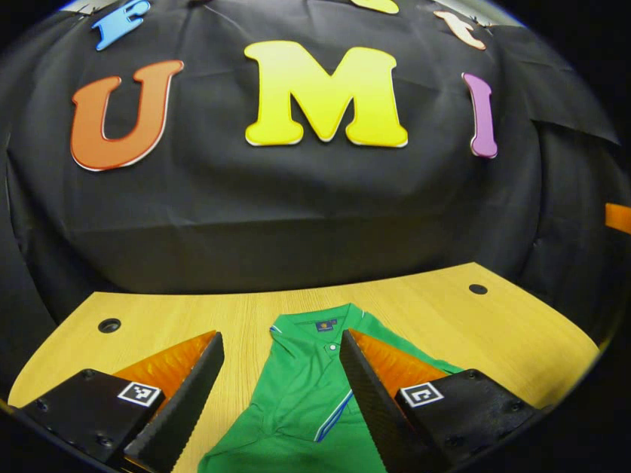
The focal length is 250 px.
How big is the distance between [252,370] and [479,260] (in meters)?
0.65

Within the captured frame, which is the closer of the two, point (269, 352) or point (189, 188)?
point (269, 352)

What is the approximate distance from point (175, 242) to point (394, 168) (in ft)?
1.56

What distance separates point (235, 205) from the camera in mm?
427

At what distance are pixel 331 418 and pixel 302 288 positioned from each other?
34.2 centimetres

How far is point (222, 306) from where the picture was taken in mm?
421

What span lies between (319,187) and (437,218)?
11.23 inches

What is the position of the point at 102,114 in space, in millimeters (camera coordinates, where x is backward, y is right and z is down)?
(-303, -456, -315)

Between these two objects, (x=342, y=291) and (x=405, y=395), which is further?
(x=342, y=291)

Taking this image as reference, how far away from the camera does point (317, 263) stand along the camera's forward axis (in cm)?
49.9

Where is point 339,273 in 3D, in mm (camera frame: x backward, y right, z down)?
(-521, 54, 92)

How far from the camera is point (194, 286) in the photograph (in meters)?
0.47

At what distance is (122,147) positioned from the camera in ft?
1.12

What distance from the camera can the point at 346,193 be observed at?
1.502 feet

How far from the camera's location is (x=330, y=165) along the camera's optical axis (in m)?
0.44

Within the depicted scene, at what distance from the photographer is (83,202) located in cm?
33.5

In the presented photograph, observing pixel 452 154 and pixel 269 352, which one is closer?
pixel 269 352

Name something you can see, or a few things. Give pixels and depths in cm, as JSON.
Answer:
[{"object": "shirt", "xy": [298, 408], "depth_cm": 19.9}]
